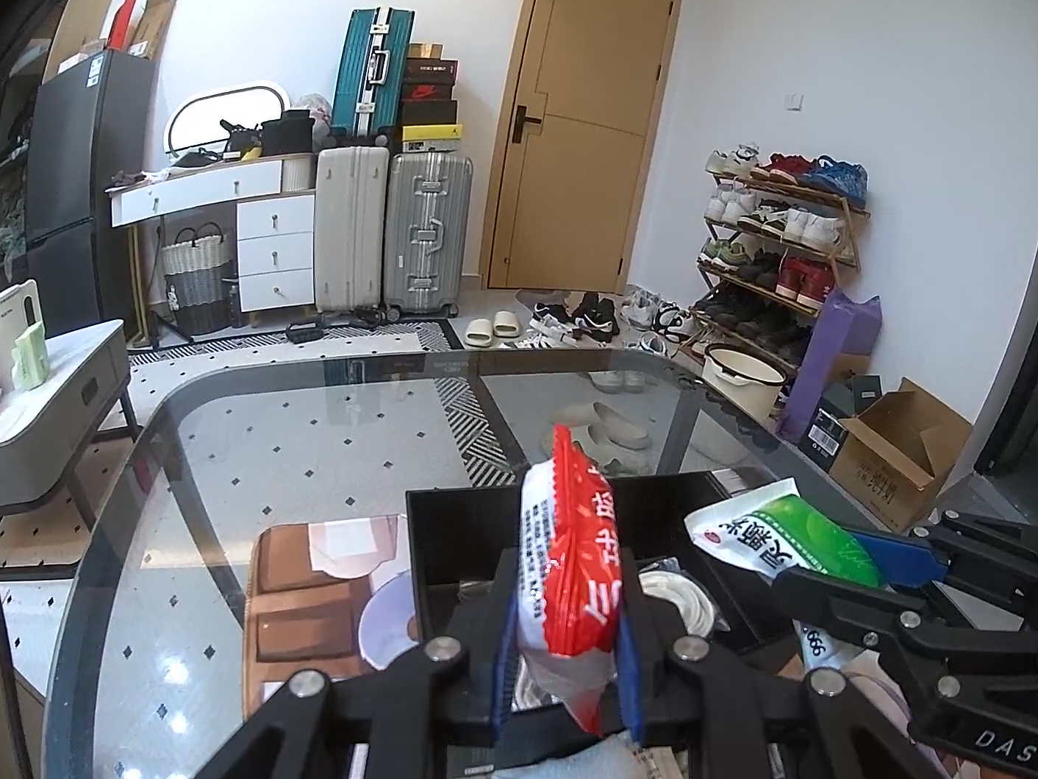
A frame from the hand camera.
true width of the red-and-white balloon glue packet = 0.023 meters
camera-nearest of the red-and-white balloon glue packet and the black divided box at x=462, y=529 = the red-and-white balloon glue packet
